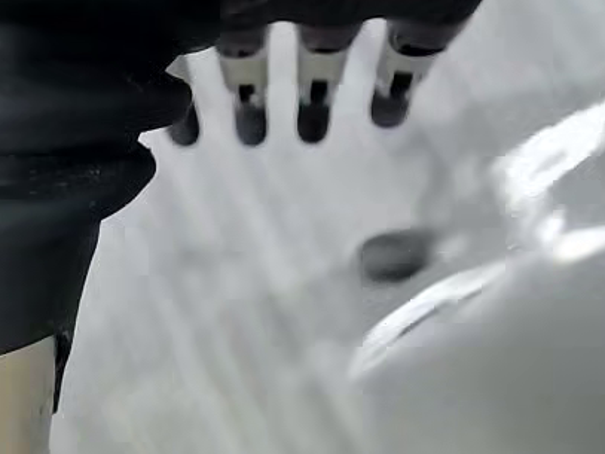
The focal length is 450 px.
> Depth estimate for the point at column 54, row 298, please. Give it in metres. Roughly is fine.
0.06 m
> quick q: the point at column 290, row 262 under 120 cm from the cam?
Yes
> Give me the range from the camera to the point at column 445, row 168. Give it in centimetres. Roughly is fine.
55 cm
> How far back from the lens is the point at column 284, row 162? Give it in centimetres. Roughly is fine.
58 cm
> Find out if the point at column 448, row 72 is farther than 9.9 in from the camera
Yes
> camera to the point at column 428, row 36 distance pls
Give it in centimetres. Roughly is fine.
11 cm
